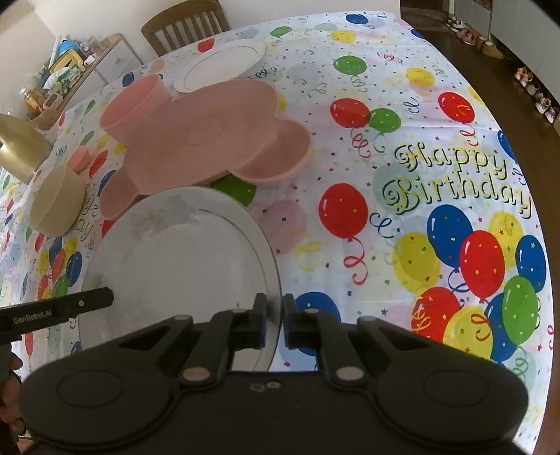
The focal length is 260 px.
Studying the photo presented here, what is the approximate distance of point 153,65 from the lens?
1.459 ft

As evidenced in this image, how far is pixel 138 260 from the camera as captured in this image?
0.644 ft

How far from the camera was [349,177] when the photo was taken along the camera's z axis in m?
0.212

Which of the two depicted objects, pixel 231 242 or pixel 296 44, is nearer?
pixel 231 242

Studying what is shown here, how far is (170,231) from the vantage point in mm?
197

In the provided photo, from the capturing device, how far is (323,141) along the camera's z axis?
234 mm

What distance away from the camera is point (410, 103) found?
8.96 inches

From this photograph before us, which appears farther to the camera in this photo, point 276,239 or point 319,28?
point 319,28

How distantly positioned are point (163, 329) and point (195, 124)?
0.282 meters

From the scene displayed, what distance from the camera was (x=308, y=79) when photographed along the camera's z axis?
0.280 metres

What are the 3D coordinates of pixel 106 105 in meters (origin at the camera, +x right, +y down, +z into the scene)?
(-0.382, -0.302, 0.446)

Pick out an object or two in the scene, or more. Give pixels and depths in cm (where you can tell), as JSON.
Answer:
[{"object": "pink bowl", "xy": [133, 104]}, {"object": "beige bowl", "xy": [56, 203], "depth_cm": 26.1}, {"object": "pink mouse-shaped plate", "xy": [209, 137], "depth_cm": 27.9}, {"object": "gold kettle", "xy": [17, 143]}, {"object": "wooden chair", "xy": [185, 25], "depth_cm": 83.8}, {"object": "flat white plate", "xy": [220, 63], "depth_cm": 35.5}]

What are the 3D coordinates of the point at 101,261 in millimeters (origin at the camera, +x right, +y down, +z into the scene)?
(-155, 21, 196)

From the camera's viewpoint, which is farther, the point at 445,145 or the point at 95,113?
the point at 95,113

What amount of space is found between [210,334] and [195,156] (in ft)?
0.788

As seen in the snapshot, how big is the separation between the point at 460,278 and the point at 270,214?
0.536 feet

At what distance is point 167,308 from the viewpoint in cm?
18.0

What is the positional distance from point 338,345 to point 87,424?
0.224 feet
